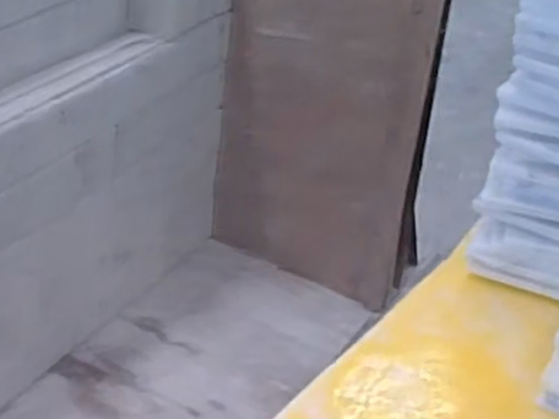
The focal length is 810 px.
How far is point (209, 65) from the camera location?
161.8 cm

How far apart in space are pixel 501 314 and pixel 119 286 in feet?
2.94

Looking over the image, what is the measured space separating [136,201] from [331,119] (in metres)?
0.41

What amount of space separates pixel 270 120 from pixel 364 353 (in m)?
0.89

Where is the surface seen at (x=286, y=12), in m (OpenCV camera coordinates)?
(0.013, -0.378, 1.540)

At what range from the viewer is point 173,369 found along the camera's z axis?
4.986ft

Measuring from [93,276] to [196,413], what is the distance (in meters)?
0.32

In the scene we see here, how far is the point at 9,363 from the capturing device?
4.646ft

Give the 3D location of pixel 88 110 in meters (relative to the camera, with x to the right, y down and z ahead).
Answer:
(-0.327, -0.169, 1.358)

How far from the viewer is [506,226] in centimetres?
86.1

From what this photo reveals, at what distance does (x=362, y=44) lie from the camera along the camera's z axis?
1.48 m

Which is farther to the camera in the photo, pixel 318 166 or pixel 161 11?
pixel 318 166

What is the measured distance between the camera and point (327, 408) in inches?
29.77

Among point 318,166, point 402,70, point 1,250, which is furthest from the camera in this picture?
point 318,166

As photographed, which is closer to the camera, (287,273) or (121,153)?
(121,153)

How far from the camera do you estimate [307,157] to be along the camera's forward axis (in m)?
1.62

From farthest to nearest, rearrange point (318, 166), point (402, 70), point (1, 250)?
point (318, 166)
point (402, 70)
point (1, 250)

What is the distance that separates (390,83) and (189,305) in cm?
59.4

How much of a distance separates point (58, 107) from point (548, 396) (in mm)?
875

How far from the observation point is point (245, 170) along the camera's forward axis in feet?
5.58

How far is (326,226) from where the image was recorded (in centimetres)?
163.1

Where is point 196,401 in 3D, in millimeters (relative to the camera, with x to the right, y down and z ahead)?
(-149, 342, 1464)

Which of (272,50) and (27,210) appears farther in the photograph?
(272,50)
